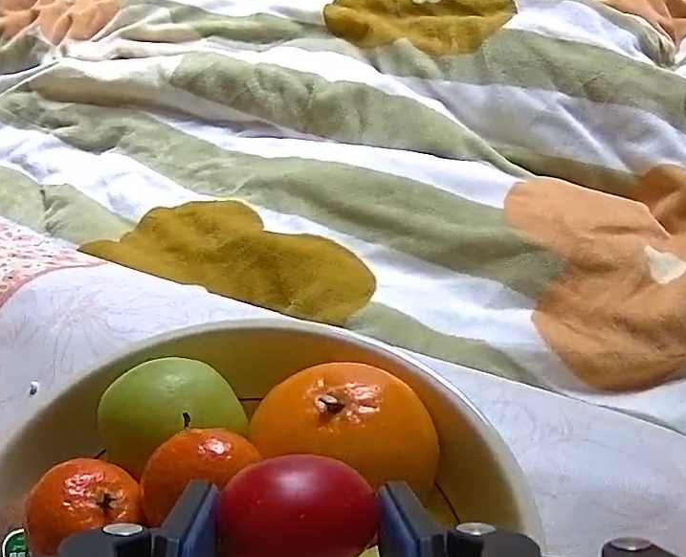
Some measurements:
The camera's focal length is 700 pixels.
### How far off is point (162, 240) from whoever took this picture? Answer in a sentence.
The camera sees point (162, 240) at a depth of 64.9 cm.

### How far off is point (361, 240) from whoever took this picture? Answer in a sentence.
The camera sees point (361, 240) at a depth of 60.3 cm.

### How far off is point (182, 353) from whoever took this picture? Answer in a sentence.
The camera sees point (182, 353) at a depth of 26.5 cm.

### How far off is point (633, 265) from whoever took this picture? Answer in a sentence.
The camera sees point (633, 265) at a depth of 53.6 cm.

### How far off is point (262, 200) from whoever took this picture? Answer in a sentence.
The camera sees point (262, 200) at a depth of 66.4 cm.

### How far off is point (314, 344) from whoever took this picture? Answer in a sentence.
The camera sees point (314, 344) at a depth of 25.8 cm.

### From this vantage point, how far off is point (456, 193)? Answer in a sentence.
The estimated depth of point (456, 193) from the camera is 60.3 cm.

